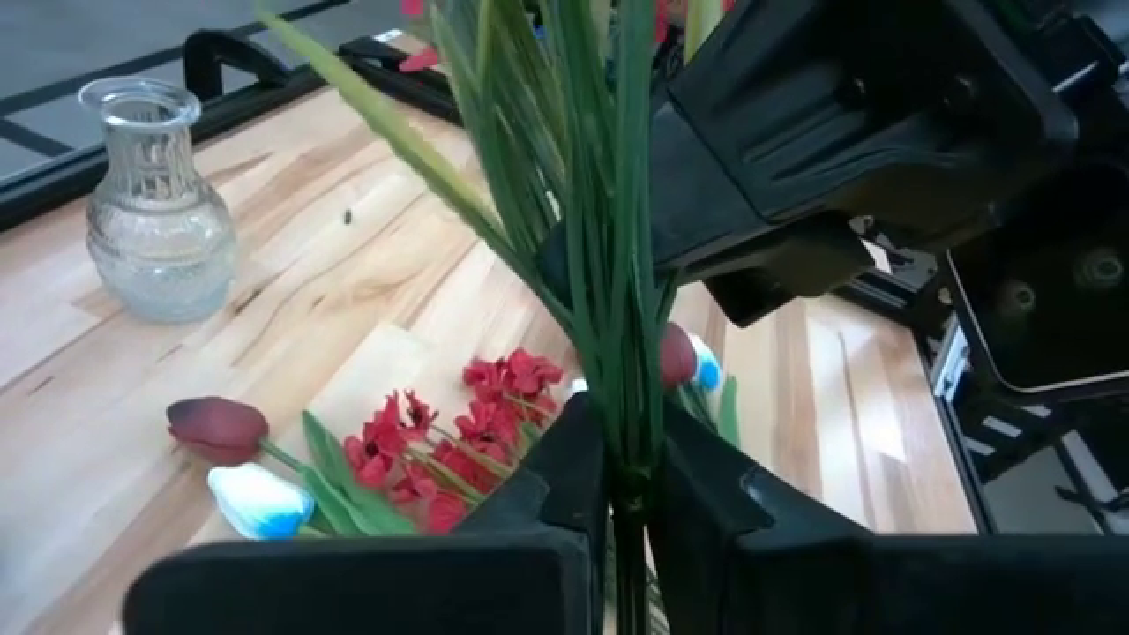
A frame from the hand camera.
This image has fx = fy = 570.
Prompt: What is the depth value of the maroon tulip at x=217, y=425? Measure in inches.
Response: 11.4

Prompt: At what distance from the camera does the blossom at x=265, y=503 appear? Measure in inches.
Response: 10.3

Prompt: Longest visible extent of the blossom at x=265, y=503? Measure in inches.
Response: 1.9

Prompt: What's the distance from my viewpoint to the stem at x=269, y=447? Measure in inches.
Response: 12.3

